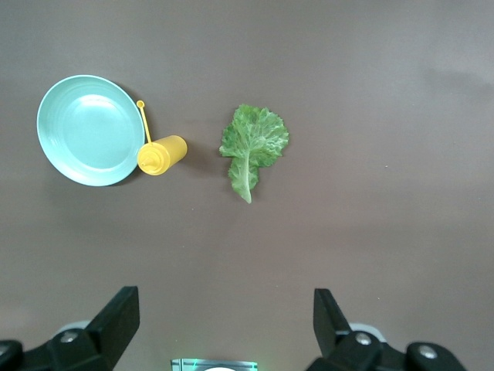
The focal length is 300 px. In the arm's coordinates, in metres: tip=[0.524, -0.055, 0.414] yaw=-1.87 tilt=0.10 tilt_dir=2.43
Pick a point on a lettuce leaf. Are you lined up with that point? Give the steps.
Lettuce leaf: pixel (252, 147)
Going straight down, the gripper lands at: (249, 176)
Error right in the image ≈ 0.007 m
Error up in the image ≈ 0.051 m
Image right, in the arm's axes = (cos(yaw), sin(yaw)) = (cos(-1.87), sin(-1.87)) = (-0.295, -0.956)
Image up, in the arm's axes = (-sin(yaw), cos(yaw)) = (0.956, -0.295)
Move = error right × image right + error up × image up = 0.007 × (-0.295, -0.956) + 0.051 × (0.956, -0.295) = (0.047, -0.022) m
Target = tip + move = (0.524, -0.055) + (0.047, -0.022) = (0.571, -0.077) m
Distance to move = √(0.047² + (-0.022)²) = 0.052 m
Lined up (within 0.02 m)? 0.052 ≥ 0.02, so no
